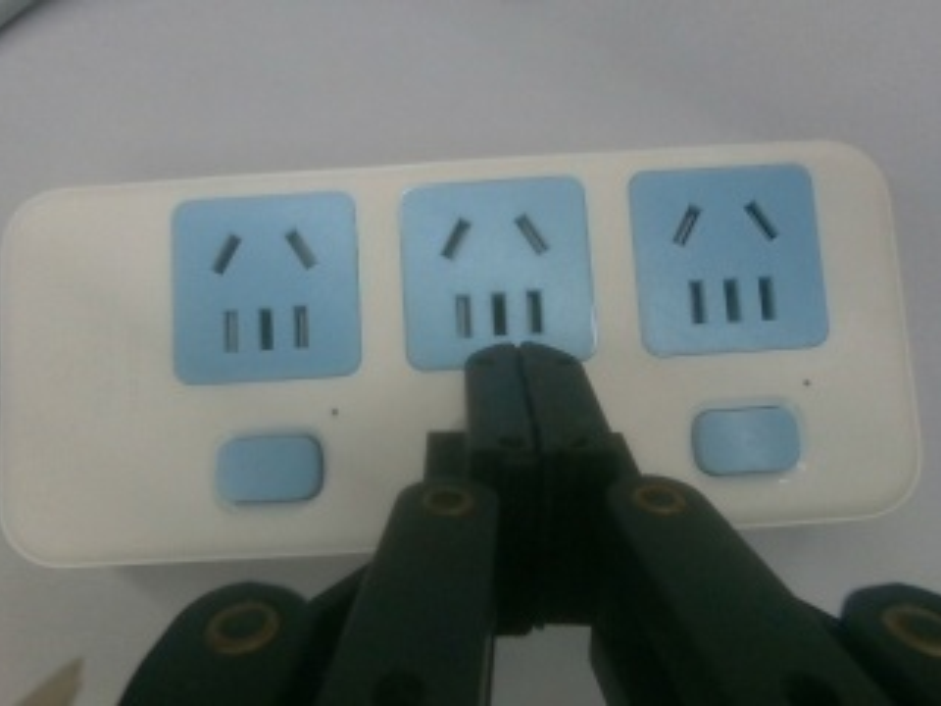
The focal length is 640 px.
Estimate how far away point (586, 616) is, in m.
0.080
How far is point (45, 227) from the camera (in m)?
0.118
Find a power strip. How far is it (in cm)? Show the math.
Location: (251, 316)
Edge pixels: (1, 384), (905, 324)
Size in the image = sqrt((905 - 1)^2 + (384 - 324)^2) = 906 px
Physical size ≈ 16.4 cm
Distance from the camera = focal length * physical size / size in the image = 640 * 16.4 / 906 = 11.6 cm
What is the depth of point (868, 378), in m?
0.113
